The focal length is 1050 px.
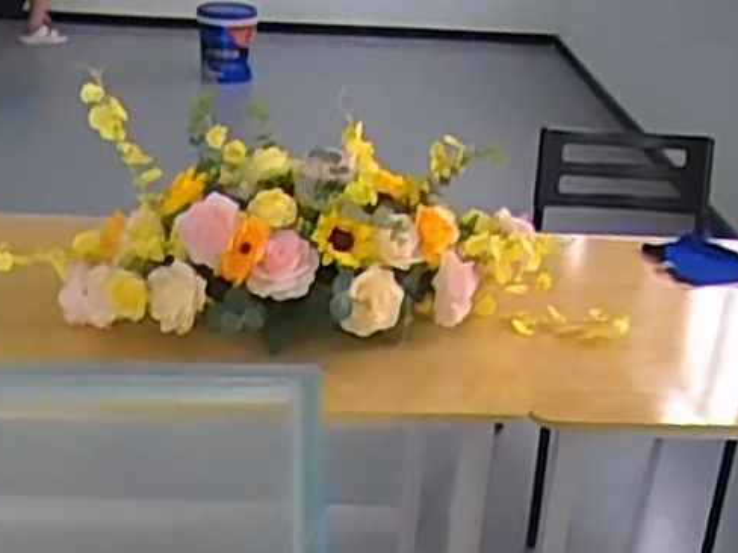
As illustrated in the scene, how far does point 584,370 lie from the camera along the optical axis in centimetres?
137.5

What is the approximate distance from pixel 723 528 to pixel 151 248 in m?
1.383

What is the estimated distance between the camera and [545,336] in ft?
4.755

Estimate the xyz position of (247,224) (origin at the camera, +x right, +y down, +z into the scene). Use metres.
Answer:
(-0.150, -0.064, 1.299)

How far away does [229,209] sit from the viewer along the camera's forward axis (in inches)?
52.18

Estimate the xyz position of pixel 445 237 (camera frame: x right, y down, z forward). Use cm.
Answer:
(10.0, -5.1, 138.6)

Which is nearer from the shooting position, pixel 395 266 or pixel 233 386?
pixel 233 386

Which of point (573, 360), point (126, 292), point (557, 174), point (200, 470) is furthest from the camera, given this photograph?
point (557, 174)

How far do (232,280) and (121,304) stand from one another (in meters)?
0.139

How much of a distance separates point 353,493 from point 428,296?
702 mm

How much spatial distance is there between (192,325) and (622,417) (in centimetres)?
54.5

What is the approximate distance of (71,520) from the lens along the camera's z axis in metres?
2.042

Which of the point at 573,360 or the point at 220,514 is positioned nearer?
the point at 573,360

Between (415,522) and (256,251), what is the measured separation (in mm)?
916

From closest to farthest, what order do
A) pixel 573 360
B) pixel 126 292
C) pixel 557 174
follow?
pixel 126 292
pixel 573 360
pixel 557 174

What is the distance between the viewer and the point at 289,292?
133.0 cm

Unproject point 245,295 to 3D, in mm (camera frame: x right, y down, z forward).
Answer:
(-152, 23, 1298)

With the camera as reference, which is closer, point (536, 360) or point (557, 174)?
point (536, 360)

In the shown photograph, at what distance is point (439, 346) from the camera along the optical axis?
4.555 feet

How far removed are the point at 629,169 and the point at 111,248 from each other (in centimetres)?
131.7

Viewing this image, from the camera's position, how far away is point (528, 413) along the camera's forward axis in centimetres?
127.5

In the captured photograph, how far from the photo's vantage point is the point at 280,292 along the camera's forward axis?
4.338 feet

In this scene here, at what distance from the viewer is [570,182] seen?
7.710ft
